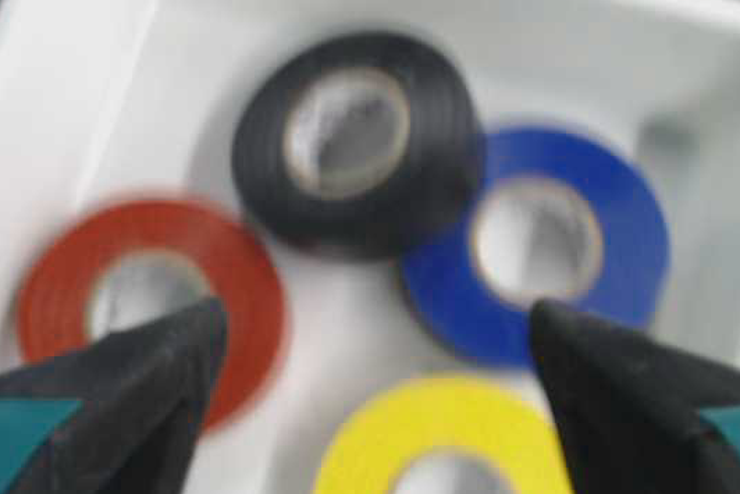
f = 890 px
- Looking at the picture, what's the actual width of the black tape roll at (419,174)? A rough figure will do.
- roughly 0.07 m
